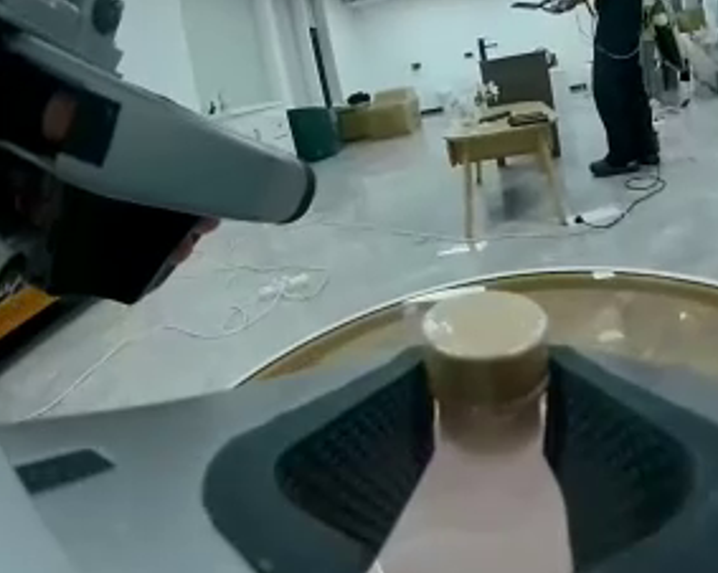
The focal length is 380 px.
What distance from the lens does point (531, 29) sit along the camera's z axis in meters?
3.648

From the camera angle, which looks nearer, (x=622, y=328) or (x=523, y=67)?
(x=622, y=328)

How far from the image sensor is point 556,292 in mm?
380

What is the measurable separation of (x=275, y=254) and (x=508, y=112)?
1.338 metres

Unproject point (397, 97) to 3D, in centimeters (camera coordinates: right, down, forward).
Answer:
(39.8, -246.4, 471.5)

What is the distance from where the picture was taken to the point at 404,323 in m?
0.439

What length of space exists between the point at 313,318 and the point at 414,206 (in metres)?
1.013

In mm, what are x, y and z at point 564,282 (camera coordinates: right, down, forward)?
(213, 6, 376)

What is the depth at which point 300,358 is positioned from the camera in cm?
43.6

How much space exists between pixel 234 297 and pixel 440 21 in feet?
14.171

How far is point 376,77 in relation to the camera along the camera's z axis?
473.0 cm

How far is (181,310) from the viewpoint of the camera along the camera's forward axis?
1.719 m

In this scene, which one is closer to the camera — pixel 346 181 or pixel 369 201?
pixel 369 201

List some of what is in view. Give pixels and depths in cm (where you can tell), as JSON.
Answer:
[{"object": "small wooden table", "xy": [511, 140], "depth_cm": 125.1}, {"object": "container", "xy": [475, 521]}]

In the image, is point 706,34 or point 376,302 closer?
point 376,302

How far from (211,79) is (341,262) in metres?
3.018

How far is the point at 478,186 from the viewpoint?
212.7 cm

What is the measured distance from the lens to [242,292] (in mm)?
1726
